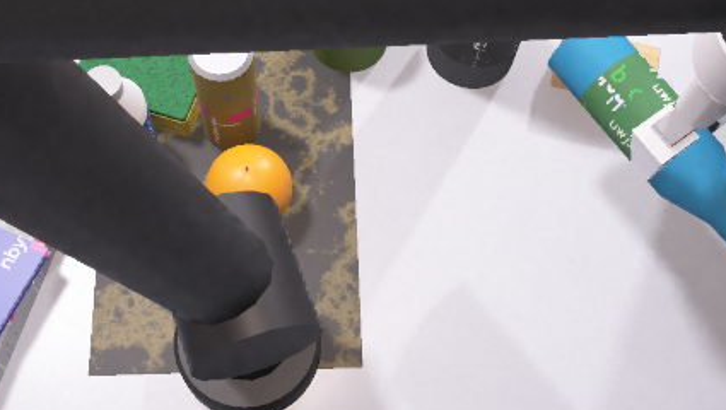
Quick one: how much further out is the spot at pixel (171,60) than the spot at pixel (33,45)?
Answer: 0.591m
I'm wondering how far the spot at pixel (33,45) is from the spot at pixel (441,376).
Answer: 0.582m
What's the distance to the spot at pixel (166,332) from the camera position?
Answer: 0.809m
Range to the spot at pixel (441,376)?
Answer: 0.806m
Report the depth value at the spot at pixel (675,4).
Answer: 0.395m
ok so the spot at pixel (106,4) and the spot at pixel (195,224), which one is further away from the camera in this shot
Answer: the spot at pixel (195,224)
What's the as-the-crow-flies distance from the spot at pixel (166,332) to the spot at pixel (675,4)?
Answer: 0.546m
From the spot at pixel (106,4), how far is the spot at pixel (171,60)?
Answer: 0.606m
